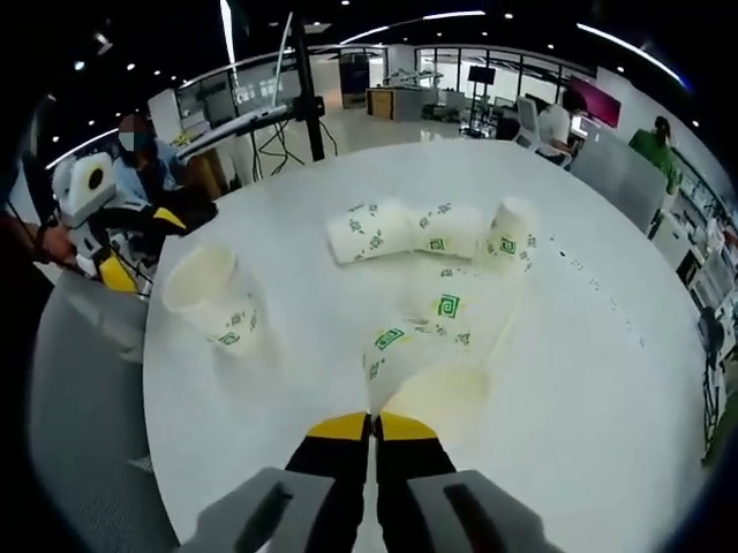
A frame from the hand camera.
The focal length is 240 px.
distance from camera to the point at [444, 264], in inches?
approx. 10.6in
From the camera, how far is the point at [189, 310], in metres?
approx. 0.133m
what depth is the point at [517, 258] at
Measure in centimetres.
approx. 21.8cm
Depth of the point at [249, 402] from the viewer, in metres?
approx. 0.176m
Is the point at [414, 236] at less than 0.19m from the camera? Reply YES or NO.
NO
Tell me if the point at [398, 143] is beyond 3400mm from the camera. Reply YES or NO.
NO
